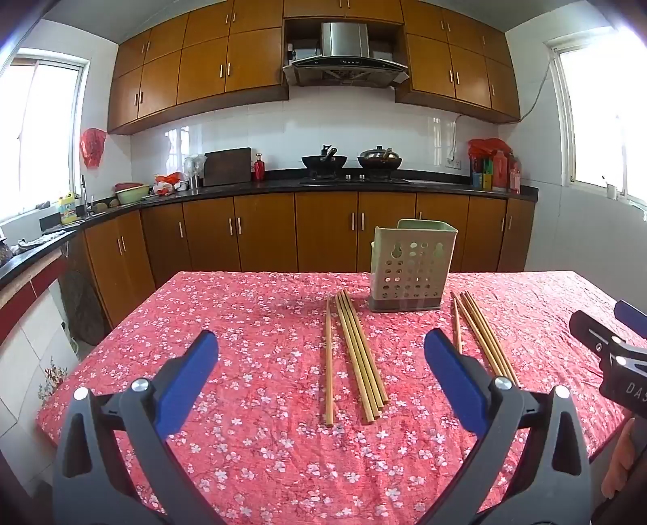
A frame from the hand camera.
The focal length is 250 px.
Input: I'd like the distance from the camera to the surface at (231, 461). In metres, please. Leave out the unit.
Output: 0.157
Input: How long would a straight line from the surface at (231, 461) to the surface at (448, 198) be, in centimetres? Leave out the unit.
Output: 167.3
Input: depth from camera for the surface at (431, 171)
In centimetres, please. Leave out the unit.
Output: 190.0
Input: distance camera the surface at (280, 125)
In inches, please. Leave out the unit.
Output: 68.8
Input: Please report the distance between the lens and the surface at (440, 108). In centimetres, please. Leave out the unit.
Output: 166.6
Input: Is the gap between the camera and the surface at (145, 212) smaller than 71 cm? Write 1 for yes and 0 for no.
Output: 0
